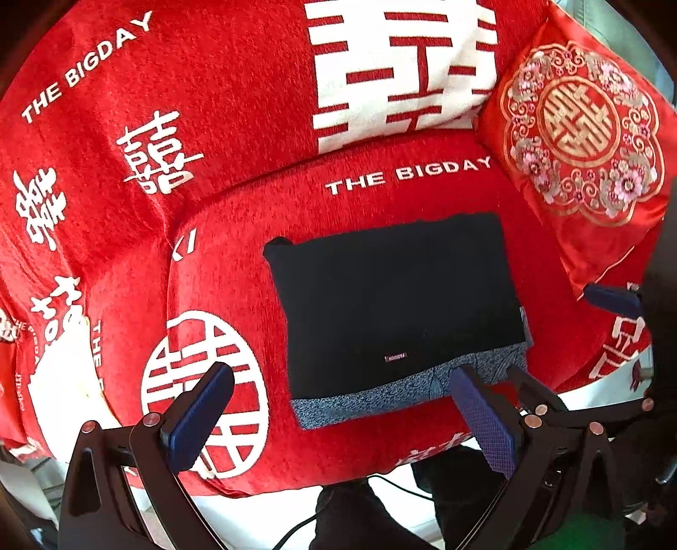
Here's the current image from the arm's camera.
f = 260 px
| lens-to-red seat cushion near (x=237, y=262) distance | 37.9 cm. |
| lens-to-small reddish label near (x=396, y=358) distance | 25.4 cm. |
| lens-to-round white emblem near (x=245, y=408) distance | 31.1 cm. |
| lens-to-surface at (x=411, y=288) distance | 26.7 cm. |
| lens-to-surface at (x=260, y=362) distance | 32.7 cm. |
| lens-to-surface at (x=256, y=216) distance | 40.3 cm. |
